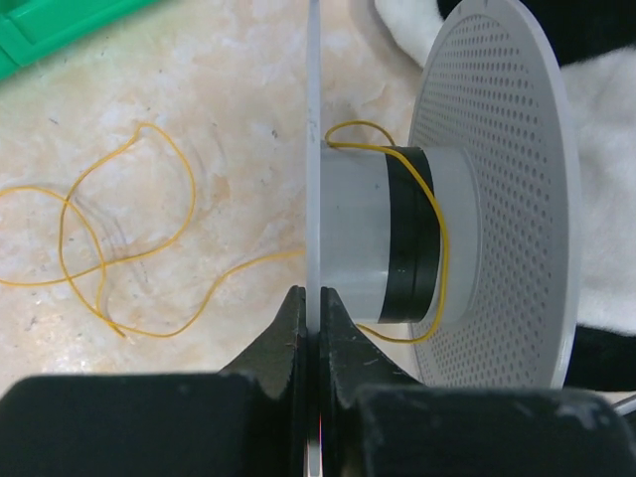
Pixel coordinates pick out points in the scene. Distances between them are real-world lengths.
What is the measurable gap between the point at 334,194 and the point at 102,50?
245 millimetres

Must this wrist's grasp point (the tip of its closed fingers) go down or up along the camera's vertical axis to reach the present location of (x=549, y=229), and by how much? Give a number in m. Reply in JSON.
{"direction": "up", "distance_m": 0.022}

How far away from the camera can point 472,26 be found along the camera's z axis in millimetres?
167

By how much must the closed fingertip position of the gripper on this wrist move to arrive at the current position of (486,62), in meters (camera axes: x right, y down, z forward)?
(0.062, -0.083, 0.005)

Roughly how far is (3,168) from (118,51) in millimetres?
116

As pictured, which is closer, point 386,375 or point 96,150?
point 386,375

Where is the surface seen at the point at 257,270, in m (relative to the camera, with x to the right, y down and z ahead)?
(-0.045, 0.024, 0.324)

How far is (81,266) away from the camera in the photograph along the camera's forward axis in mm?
308

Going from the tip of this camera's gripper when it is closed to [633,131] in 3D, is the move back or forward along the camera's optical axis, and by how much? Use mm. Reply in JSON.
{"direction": "forward", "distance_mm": 57}

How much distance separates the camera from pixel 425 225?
16.1cm

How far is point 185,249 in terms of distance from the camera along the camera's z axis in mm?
317

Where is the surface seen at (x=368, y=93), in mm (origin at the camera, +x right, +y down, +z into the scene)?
(38, -111, 330)

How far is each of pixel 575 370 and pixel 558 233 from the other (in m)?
0.185

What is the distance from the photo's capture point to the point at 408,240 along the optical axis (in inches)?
6.36

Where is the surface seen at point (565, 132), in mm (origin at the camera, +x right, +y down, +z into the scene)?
(62, -27, 107)

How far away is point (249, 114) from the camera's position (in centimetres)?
31.9

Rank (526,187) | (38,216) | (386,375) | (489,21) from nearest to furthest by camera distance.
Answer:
(386,375)
(526,187)
(489,21)
(38,216)

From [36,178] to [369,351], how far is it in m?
0.307

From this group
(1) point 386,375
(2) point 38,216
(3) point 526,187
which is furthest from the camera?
(2) point 38,216

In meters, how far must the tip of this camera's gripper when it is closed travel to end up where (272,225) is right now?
0.181

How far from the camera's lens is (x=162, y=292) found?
0.316m

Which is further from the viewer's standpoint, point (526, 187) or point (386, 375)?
point (526, 187)

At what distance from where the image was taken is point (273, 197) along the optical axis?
1.062 ft

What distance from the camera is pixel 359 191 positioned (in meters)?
0.164

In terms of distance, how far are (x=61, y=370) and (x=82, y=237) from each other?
0.323ft

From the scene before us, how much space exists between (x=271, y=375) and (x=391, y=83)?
0.301 meters
